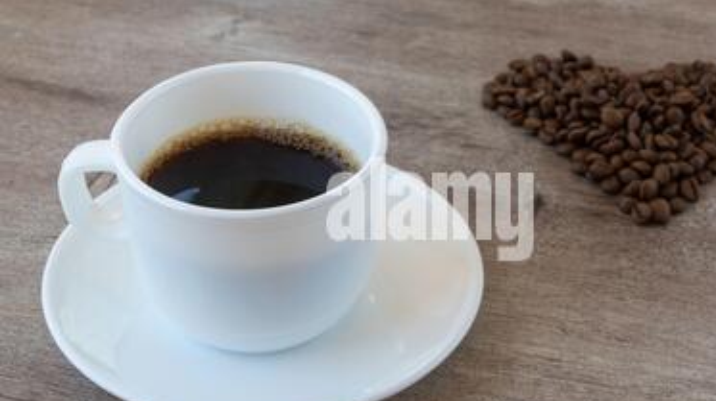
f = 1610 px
Please compute the straight-line distance between the white saucer at (273, 380) and the roasted coffee bean pile at (636, 123). (Unit: cm) 20.1
What is the depth value of the roasted coffee bean pile at (636, 123) (cm)? 62.9
What's the z-distance of the white saucer at (273, 380) from the camera (cm)? 50.5
For this image, determine the depth of the black coffee at (246, 165). (Unit: cm) 52.8
Estimate the true distance between the black coffee at (246, 165) and the white coffee cup at (235, 246). (Unit: cm) 5.3
depth of point (250, 233)
(Unit: cm) 47.9
